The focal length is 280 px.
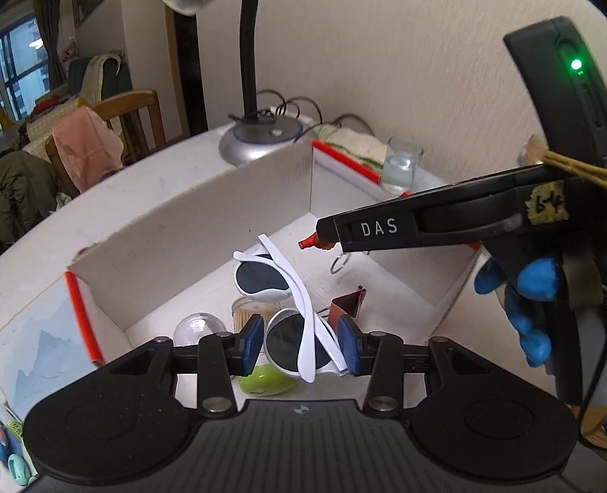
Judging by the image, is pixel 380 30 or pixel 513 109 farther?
pixel 380 30

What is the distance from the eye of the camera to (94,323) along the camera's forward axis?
0.16 metres

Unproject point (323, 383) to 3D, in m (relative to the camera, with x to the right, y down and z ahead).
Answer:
(0.020, 0.115, 0.234)

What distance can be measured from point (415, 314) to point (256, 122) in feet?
1.38

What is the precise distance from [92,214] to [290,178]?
1.108 ft

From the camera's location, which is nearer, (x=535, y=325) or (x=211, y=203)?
(x=535, y=325)

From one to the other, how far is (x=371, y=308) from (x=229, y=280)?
15.5 centimetres

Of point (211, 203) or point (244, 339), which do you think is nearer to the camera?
point (244, 339)

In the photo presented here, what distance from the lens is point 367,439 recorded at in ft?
0.16

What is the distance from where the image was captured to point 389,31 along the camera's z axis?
396 millimetres

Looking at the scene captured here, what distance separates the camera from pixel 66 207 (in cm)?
38.8

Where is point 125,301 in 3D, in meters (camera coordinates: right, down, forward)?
(-0.171, 0.047, 0.236)

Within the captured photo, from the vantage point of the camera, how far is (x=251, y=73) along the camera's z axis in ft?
1.38

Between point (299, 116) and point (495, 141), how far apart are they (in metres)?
0.41

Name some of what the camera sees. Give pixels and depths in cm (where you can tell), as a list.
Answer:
- dark red binder clip (347, 305): 23.5 cm
- clear dome (199, 328)
- white cardboard box (197, 228): 26.1 cm
- red toy (309, 242)

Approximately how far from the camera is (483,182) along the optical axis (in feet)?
0.25

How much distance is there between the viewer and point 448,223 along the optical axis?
0.292 ft

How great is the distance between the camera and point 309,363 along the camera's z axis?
127 millimetres
